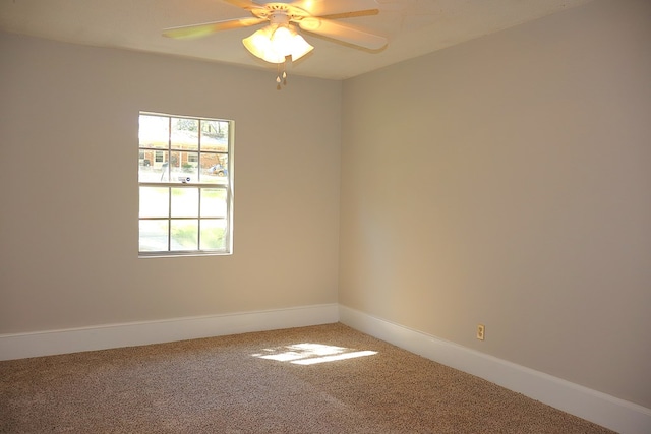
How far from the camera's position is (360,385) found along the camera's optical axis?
3693mm

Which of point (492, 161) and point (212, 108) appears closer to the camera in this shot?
point (492, 161)

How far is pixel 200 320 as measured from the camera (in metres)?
4.84

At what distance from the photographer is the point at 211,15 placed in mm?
3406

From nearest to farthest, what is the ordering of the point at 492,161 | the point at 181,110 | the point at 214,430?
1. the point at 214,430
2. the point at 492,161
3. the point at 181,110

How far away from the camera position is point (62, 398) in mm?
3357

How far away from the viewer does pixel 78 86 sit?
427 cm

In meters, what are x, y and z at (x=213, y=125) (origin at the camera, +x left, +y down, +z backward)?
(1.02, -0.83, -4.94)

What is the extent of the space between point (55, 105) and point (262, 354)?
2532 mm

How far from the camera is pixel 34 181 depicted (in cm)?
414

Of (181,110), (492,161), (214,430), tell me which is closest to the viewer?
(214,430)

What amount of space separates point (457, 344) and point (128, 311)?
268cm

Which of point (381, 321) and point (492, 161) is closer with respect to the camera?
point (492, 161)

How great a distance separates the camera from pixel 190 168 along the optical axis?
191 inches

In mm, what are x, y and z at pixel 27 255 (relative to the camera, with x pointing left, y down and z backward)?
(2272, 295, -4148)

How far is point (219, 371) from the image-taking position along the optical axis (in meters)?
3.94

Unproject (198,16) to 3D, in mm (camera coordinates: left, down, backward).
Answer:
(802, -1269, -3441)

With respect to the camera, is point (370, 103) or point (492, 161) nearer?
point (492, 161)

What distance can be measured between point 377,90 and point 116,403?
3294 mm

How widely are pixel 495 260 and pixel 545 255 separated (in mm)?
408

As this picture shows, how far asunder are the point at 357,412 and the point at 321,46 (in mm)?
2613

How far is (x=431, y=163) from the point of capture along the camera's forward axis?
432 cm

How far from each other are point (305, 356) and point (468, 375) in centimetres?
127
